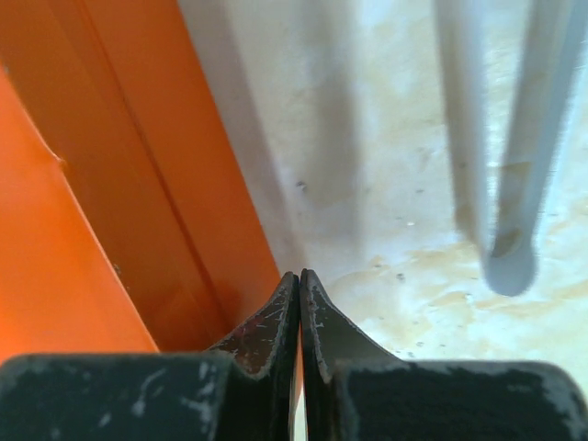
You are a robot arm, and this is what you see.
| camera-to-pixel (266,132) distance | 15.1 cm |
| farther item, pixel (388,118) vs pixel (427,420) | pixel (388,118) |
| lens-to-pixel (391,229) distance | 15.8 cm |
